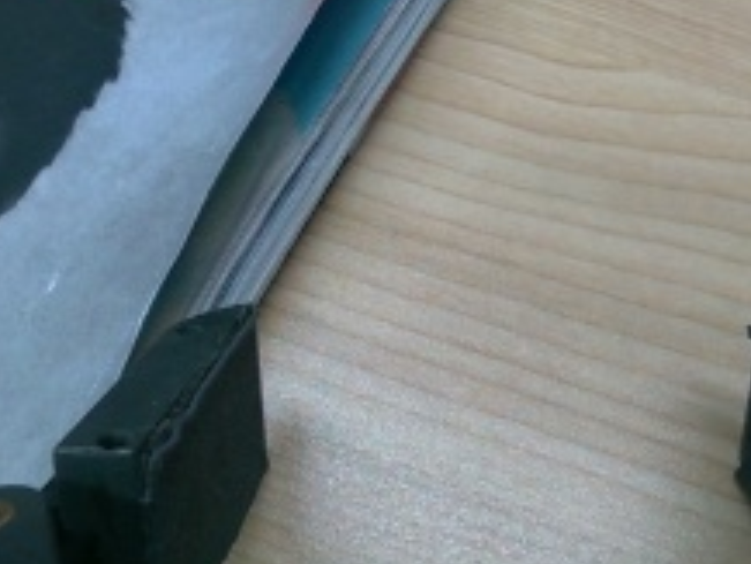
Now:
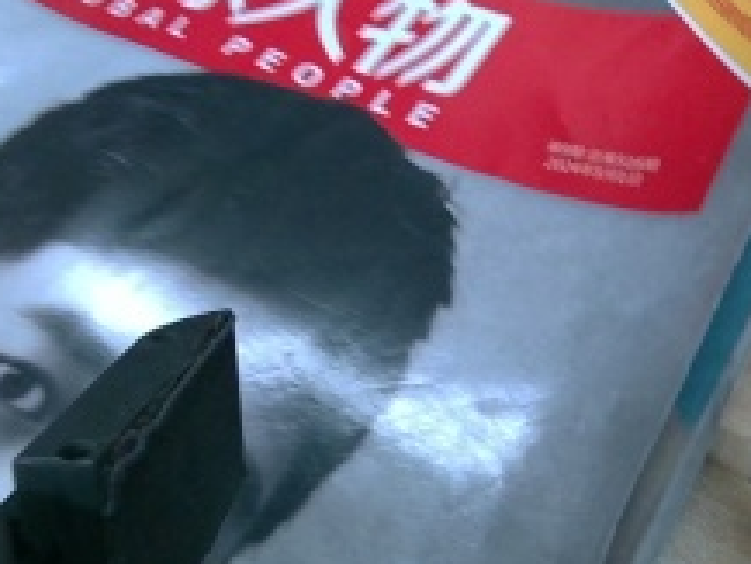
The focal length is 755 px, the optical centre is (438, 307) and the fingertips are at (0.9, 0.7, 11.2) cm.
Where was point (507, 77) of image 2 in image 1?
out of view
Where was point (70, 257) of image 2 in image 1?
out of view
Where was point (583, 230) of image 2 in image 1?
[238, 7]
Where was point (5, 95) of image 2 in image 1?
out of view
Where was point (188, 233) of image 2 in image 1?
out of view
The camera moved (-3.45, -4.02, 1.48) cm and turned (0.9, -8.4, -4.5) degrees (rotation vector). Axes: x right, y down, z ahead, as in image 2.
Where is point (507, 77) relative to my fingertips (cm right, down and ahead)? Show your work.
Same point in image 1: out of view, so can't triangulate
Estimated depth ~ 15.9 cm
Right of the camera = (x - centre x) * depth / focal length = (507 - 438) * 15.9 / 755 = 1.5 cm
Down from the camera = (y - centre y) * depth / focal length = (77 - 307) * 15.9 / 755 = -4.8 cm
Offset = (right, down, depth) - fingertips = (1.5, -4.8, 15.9) - (0.9, 0.7, 11.2) = (0.6, -5.5, 4.7) cm
Is that point where the fingertips would close? no
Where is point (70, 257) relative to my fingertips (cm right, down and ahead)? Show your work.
Same point in image 1: out of view, so can't triangulate
Estimated depth ~ 13.4 cm
Right of the camera = (x - centre x) * depth / focal length = (70 - 438) * 13.4 / 755 = -6.5 cm
Down from the camera = (y - centre y) * depth / focal length = (257 - 307) * 13.4 / 755 = -0.9 cm
Offset = (right, down, depth) - fingertips = (-6.5, -0.9, 13.4) - (0.9, 0.7, 11.2) = (-7.4, -1.6, 2.2) cm
Is that point where the fingertips would close? no
